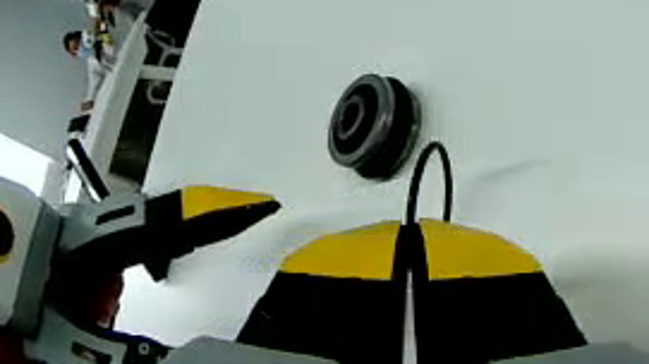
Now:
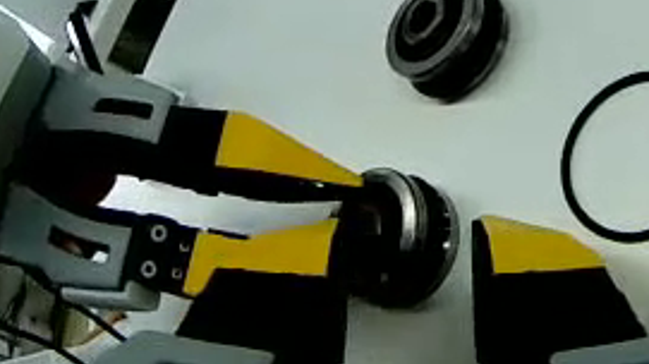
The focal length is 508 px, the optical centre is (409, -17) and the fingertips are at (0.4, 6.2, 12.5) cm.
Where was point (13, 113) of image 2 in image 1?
[40, 247]
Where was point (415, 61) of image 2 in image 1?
[348, 152]
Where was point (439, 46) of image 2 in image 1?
[364, 137]
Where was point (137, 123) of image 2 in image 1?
[128, 219]
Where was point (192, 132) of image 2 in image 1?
[164, 210]
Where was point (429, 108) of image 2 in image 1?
[369, 187]
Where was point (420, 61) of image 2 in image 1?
[352, 152]
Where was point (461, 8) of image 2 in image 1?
[376, 105]
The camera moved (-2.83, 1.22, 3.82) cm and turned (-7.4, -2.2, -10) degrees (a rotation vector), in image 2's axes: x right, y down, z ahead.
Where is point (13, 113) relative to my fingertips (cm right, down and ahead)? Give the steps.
Match in image 1: (40, 247)
Lens distortion: too large to triangulate
Depth by eye ≈ 13.3 cm
Right of the camera ≈ -13.8 cm
Down from the camera ≈ 4.5 cm
From the fingertips = (right, down, depth) − fingertips = (-13.8, 4.5, 13.3) − (0.4, 6.2, 12.5) = (-14.2, -1.7, 0.8) cm
Between the fingers? no
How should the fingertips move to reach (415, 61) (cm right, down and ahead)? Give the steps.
Match in image 1: (348, 152)
Lens distortion: too large to triangulate
Depth by eye ≈ 16.7 cm
Right of the camera = (x − centre x) × depth ÷ focal length = (415 − 409) × 16.7 ÷ 508 = 0.2 cm
Down from the camera = (y − centre y) × depth ÷ focal length = (61 − (-17)) × 16.7 ÷ 508 = 2.6 cm
From the fingertips = (right, down, depth) − fingertips = (0.2, 2.6, 16.7) − (0.4, 6.2, 12.5) = (-0.2, -3.6, 4.2) cm
Between the fingers? no
